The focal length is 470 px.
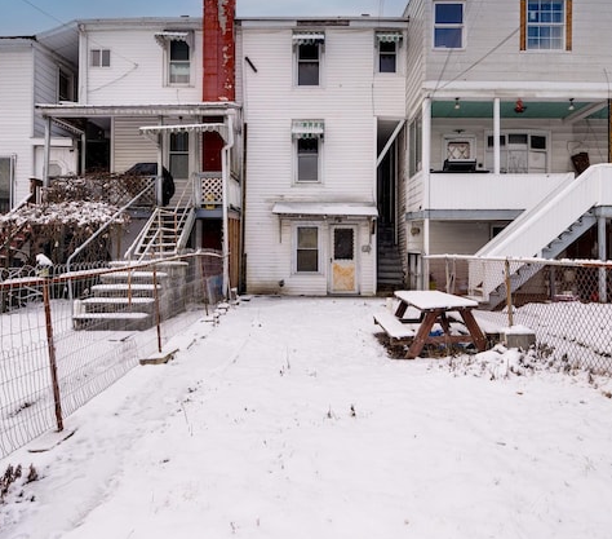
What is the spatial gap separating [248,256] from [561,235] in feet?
30.5

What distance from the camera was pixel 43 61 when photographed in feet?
53.0

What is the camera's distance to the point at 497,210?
13469mm

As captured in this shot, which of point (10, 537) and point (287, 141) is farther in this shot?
point (287, 141)

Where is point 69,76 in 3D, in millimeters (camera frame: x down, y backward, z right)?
(-7410, -17841, -9128)

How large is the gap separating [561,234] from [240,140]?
10026 mm

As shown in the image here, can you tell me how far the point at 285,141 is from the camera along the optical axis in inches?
626

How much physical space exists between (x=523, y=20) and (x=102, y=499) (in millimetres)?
15747

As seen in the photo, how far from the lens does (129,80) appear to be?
1598 cm

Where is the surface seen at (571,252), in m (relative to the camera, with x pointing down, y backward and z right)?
(-0.57, -15.84, 8.84)

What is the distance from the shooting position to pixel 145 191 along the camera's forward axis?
13.5 meters

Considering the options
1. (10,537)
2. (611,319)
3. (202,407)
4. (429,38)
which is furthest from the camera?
(429,38)

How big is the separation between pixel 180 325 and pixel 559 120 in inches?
553

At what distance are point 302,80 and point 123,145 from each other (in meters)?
6.56

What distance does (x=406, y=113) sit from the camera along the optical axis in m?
15.8

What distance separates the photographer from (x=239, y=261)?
15889 millimetres

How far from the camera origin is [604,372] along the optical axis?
5.90 meters

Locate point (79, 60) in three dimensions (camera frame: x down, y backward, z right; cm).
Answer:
(-731, -1617, -792)

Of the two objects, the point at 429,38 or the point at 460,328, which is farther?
the point at 429,38

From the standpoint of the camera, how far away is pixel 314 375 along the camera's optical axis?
20.7 ft

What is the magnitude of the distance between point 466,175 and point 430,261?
294 centimetres

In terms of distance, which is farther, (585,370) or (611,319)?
(611,319)

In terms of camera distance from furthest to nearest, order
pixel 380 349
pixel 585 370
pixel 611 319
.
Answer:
pixel 611 319 → pixel 380 349 → pixel 585 370
